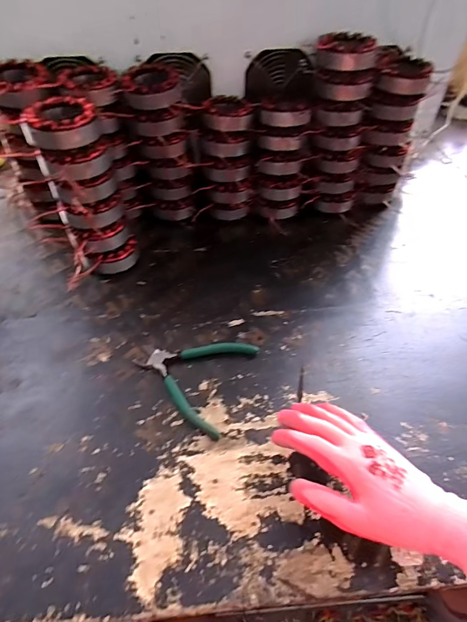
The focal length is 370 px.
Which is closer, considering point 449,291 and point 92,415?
point 92,415

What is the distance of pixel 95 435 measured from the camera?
411mm

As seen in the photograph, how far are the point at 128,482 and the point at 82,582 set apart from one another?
8.6 cm

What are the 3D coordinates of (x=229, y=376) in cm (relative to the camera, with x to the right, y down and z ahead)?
(-0.5, 8.2, 46.7)

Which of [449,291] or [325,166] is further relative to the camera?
[325,166]

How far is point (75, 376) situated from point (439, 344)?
0.48 metres

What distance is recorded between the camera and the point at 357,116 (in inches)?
22.74

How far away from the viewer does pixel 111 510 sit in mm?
359

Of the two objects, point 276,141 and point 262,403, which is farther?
point 276,141

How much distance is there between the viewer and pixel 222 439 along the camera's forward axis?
410 millimetres

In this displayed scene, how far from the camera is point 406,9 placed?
1.804 feet

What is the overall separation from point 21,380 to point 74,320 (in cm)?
10.6

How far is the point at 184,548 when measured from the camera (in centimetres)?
33.9

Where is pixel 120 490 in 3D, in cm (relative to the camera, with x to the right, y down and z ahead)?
(-11.3, 18.0, 37.2)

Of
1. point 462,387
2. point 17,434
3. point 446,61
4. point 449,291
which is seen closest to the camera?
point 17,434

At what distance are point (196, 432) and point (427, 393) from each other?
0.28m

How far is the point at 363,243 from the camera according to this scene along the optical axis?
0.65 m

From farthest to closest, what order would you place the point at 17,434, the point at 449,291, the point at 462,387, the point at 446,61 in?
1. the point at 446,61
2. the point at 449,291
3. the point at 462,387
4. the point at 17,434

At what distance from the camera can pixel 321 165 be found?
652mm

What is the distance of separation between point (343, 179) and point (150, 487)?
1.861 ft

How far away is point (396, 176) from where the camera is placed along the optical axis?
648 mm

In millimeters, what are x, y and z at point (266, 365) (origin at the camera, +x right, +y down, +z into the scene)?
(43, 70, 477)

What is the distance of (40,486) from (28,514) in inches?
1.00
